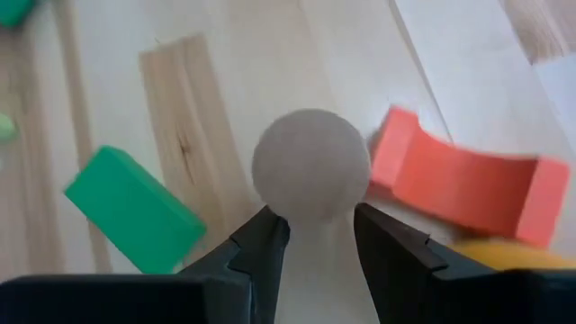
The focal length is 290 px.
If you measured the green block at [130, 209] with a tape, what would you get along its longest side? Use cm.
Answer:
6.3 cm
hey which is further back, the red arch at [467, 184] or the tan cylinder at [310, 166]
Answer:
The red arch
